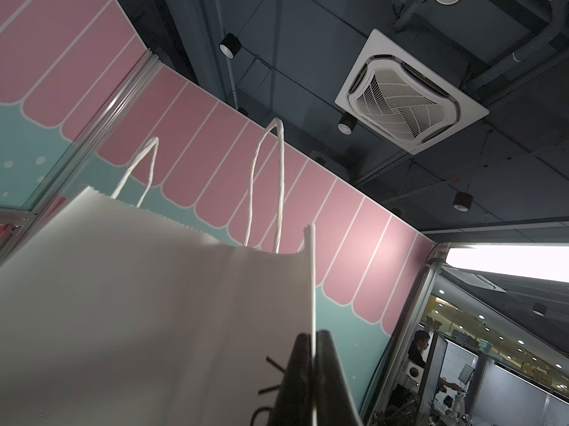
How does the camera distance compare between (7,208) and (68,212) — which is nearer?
(68,212)

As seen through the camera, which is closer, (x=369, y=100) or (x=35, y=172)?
(x=35, y=172)

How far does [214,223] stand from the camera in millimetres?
778

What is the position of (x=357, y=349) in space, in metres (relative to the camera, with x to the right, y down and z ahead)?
(0.214, 0.366, 0.781)

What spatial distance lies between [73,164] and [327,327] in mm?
790

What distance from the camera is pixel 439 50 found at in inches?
68.22

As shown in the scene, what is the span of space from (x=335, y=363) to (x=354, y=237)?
75.6cm

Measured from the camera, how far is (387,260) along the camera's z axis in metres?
0.812

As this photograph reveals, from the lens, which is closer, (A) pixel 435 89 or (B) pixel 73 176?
(B) pixel 73 176

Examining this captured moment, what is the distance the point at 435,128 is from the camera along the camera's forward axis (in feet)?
6.702

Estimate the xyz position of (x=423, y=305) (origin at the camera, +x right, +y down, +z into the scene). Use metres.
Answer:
(0.417, 0.258, 0.787)

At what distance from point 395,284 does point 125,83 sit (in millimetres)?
944

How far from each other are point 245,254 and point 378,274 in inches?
29.47

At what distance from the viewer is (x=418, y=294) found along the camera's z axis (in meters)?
0.789

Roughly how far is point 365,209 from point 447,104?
59.12 inches

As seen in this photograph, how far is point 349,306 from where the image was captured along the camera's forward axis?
789mm

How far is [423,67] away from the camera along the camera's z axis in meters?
1.654

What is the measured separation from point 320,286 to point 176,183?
0.490m

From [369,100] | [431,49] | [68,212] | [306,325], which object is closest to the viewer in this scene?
[306,325]

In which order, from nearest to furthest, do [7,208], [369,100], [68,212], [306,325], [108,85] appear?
[306,325], [68,212], [7,208], [108,85], [369,100]

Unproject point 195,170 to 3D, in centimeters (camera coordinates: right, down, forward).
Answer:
(-24.8, -11.7, 78.6)

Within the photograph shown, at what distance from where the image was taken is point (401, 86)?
1876 mm

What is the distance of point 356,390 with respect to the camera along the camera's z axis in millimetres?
772
